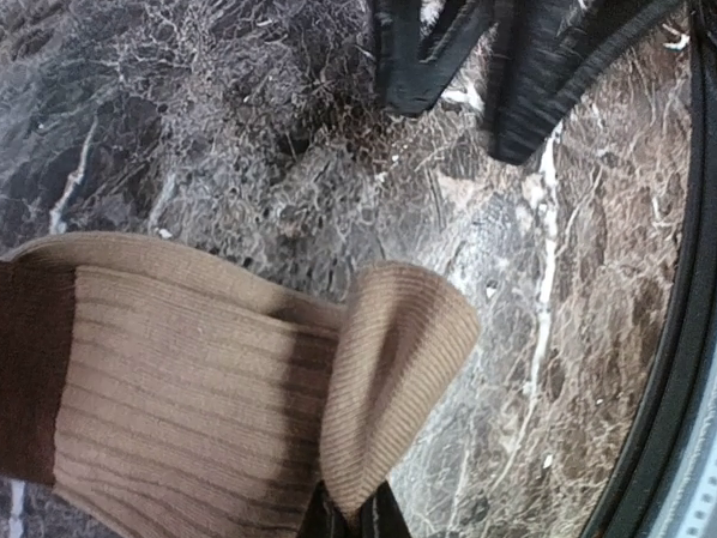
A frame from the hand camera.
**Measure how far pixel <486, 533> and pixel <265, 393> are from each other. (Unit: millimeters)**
97 millimeters

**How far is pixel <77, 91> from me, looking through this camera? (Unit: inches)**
4.3 inches

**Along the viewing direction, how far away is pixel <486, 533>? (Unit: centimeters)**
12.5 centimeters

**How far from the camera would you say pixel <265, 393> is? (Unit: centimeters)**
11.4 centimeters

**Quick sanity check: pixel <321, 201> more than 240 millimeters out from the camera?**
no

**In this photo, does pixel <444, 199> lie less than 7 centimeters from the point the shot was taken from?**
no

